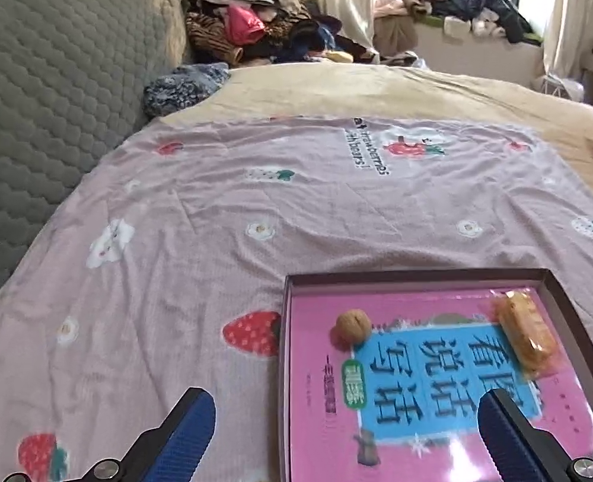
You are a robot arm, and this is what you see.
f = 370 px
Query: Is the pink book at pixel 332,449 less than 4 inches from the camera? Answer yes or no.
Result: no
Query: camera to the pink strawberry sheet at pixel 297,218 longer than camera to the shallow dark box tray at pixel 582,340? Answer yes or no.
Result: yes
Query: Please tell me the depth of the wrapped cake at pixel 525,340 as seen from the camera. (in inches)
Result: 11.2
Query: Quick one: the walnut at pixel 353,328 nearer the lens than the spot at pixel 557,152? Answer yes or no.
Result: yes
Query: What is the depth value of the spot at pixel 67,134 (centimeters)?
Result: 67.2
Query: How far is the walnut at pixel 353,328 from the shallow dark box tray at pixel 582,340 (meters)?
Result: 0.241
